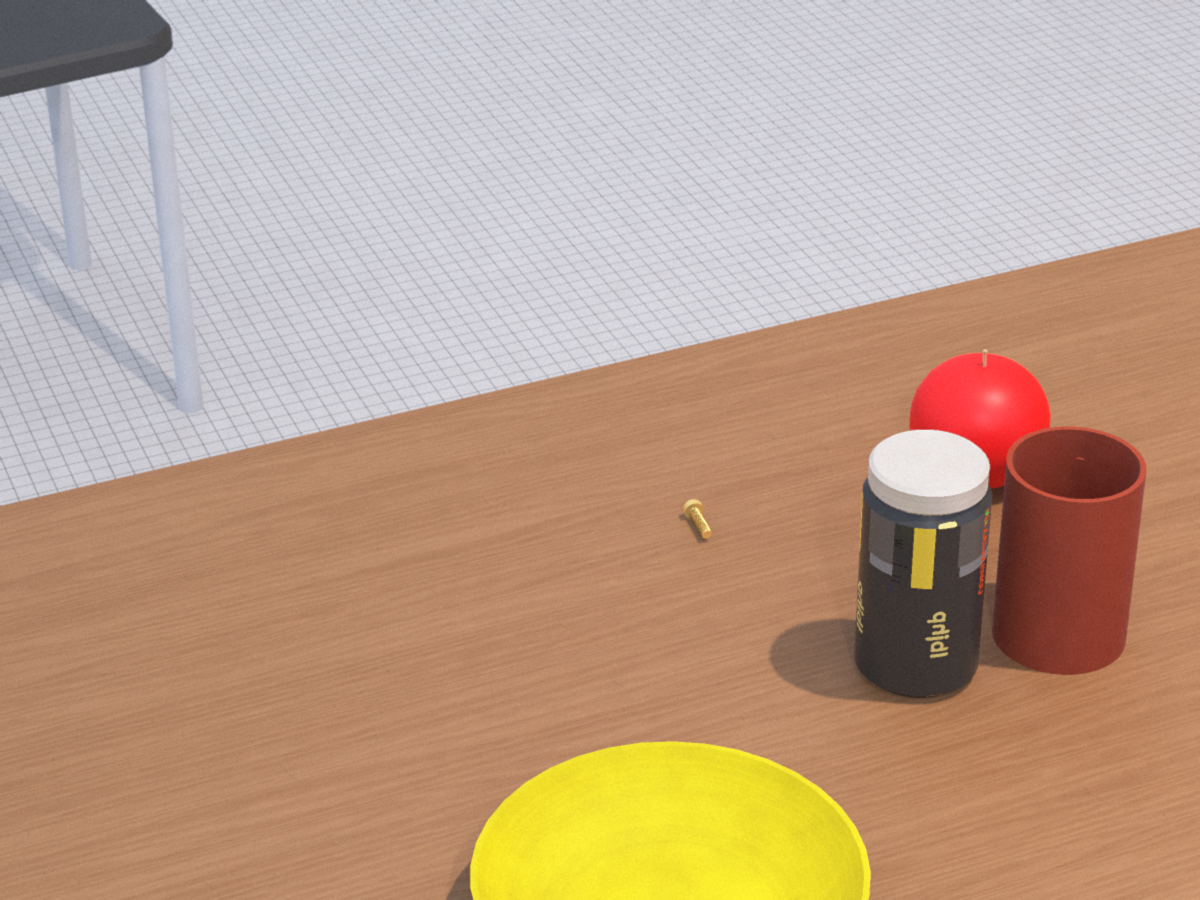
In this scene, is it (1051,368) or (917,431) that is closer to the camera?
(917,431)

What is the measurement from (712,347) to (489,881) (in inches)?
21.63

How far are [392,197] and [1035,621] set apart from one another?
2.117 m

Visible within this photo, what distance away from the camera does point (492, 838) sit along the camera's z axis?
4.152 feet

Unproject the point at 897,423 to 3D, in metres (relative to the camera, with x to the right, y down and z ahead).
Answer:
(0.183, -0.016, 1.631)

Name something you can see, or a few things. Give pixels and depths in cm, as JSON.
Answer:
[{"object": "bolt", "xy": [695, 515], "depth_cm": 153.5}]

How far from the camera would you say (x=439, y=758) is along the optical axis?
136.7cm

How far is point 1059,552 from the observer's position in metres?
1.377

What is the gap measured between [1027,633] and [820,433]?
25.3 cm

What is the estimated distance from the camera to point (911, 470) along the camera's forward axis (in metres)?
1.346

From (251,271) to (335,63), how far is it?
607 millimetres

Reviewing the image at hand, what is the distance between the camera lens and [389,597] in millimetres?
1485

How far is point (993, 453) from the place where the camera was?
5.004 feet

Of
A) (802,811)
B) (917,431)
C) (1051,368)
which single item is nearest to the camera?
(802,811)

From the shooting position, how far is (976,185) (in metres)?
3.429

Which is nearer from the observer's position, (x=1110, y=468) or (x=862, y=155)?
(x=1110, y=468)

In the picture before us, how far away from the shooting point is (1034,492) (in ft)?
4.484

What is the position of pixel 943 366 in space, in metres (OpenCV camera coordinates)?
(0.201, -0.049, 1.552)
